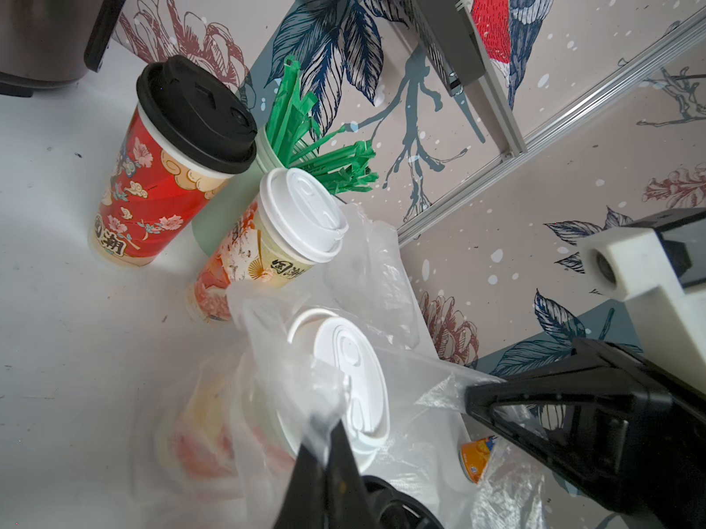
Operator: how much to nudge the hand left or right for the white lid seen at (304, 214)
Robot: 1.3 centimeters left
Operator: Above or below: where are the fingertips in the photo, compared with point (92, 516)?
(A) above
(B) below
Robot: A
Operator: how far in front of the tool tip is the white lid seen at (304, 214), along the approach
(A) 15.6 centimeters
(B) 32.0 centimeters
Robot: A
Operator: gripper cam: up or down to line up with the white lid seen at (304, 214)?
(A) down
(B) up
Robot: B
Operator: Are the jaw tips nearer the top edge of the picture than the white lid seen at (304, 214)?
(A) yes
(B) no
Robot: B
